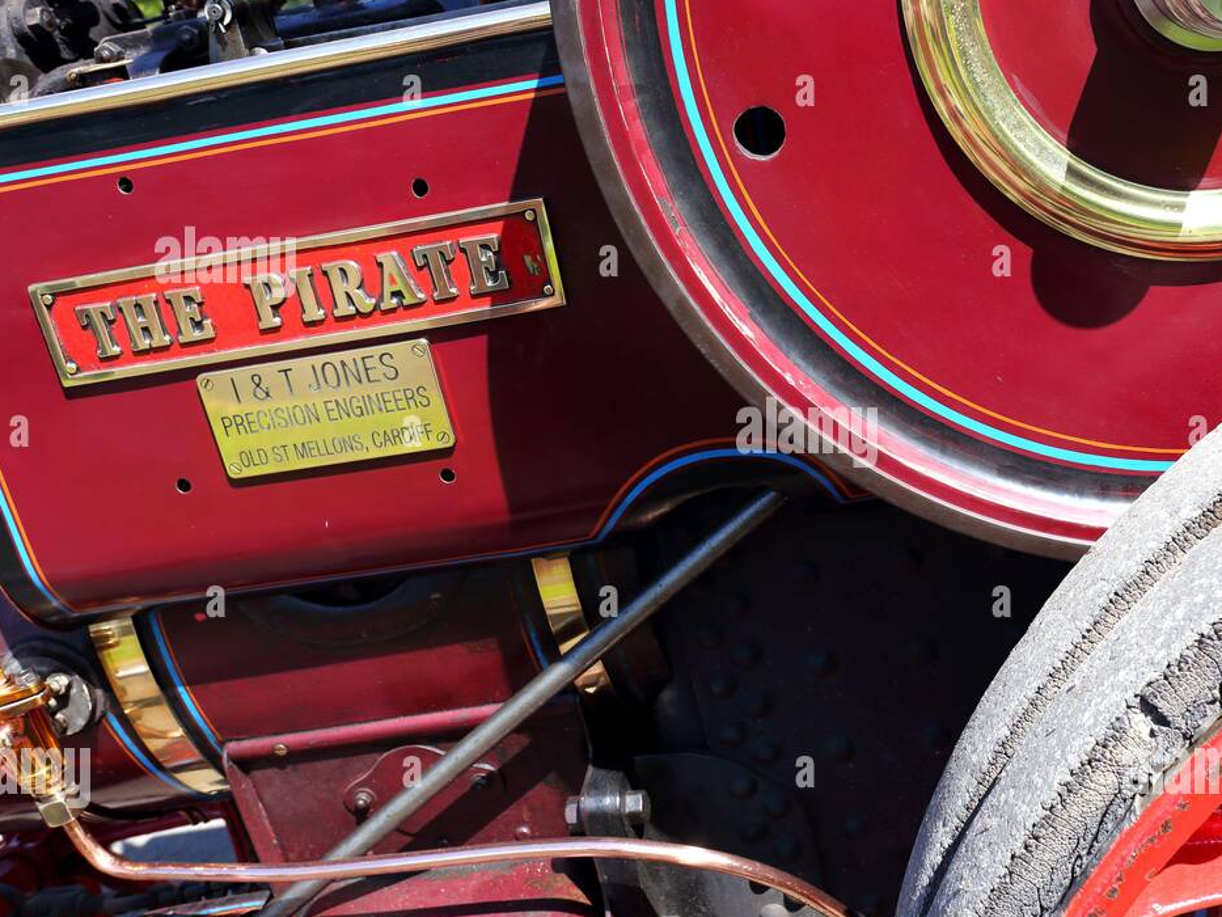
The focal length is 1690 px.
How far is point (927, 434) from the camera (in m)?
0.711
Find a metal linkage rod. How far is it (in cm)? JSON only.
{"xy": [527, 706], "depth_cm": 81.0}
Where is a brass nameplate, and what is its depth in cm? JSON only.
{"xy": [300, 291], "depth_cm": 76.7}
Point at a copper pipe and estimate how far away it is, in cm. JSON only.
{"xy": [478, 854], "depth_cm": 80.9}
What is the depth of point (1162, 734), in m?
0.584
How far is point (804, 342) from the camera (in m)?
0.700
